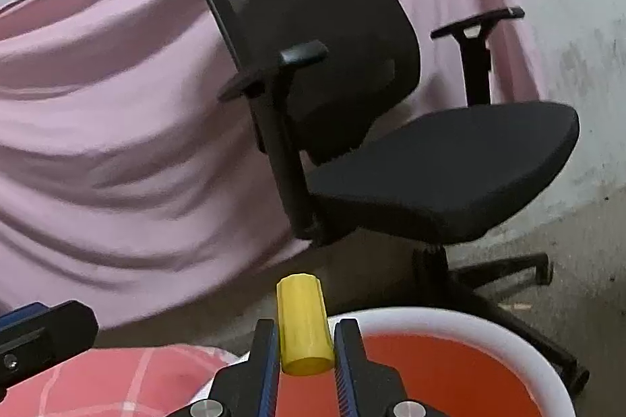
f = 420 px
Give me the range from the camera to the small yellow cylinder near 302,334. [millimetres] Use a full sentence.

Seen from the camera, the small yellow cylinder near 302,334 lies at a depth of 114mm.

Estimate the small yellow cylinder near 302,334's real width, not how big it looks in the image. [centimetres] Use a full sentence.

The estimated width of the small yellow cylinder near 302,334 is 1.4cm.

